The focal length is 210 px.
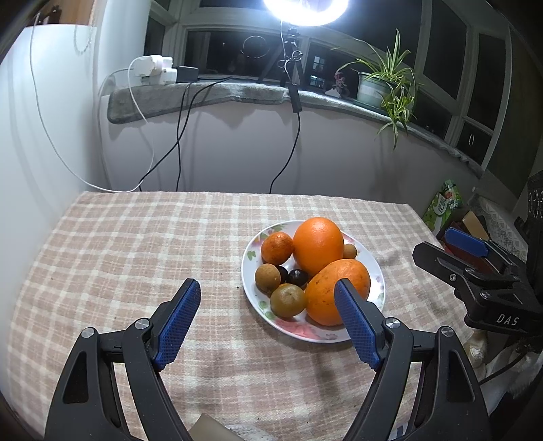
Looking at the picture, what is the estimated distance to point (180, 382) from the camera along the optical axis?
14.0cm

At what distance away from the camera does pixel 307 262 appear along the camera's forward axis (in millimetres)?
230

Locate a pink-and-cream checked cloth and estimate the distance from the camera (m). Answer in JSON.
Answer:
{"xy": [136, 251], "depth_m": 0.248}

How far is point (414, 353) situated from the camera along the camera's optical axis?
55 mm

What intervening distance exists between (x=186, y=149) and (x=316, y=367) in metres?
0.498

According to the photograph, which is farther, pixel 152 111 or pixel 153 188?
pixel 153 188

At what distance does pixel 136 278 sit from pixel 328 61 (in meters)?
1.296

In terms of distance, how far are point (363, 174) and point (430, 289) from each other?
41.4 cm

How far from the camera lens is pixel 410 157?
54.8 cm

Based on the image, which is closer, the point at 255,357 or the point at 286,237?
the point at 255,357

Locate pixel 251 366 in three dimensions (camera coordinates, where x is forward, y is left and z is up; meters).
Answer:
(0.165, 0.015, -0.133)

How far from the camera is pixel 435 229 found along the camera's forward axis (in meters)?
0.673

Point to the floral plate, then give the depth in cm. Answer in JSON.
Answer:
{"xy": [379, 271], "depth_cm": 24.0}

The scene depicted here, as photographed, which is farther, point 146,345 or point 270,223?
point 270,223

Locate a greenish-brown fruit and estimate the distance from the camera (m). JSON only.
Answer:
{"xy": [287, 300], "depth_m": 0.179}

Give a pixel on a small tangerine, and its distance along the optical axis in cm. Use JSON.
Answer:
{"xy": [277, 248], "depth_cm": 22.7}

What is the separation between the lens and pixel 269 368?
16.7cm

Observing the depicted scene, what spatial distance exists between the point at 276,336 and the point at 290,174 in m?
0.436

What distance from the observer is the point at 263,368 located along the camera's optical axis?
6.53 inches

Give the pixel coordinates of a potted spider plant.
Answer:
[390, 85]

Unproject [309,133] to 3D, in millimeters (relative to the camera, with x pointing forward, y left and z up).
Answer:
(474, -103, 228)

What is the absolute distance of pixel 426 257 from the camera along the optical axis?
0.113 metres
